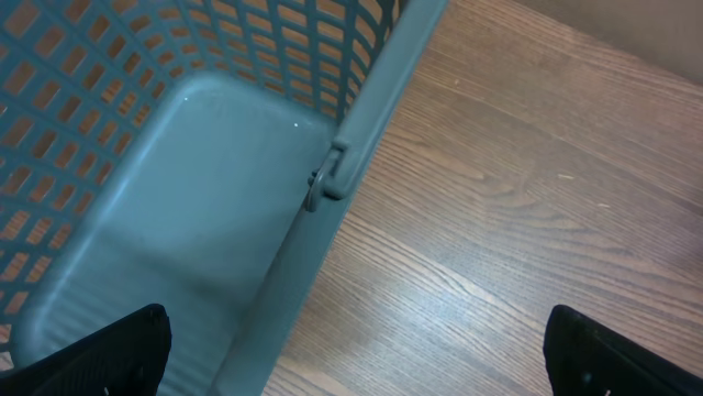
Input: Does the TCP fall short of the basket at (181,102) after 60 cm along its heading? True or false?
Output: false
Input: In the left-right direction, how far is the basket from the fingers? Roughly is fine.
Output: left: 20 cm
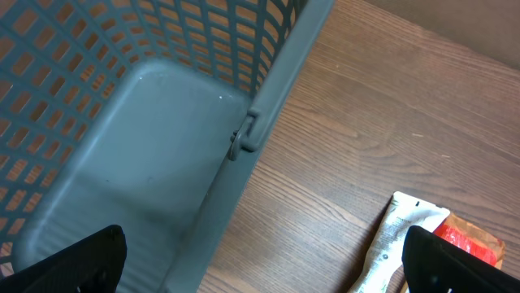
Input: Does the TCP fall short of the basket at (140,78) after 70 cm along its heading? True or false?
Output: false
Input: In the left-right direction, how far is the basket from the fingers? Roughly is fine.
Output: left: 20 cm
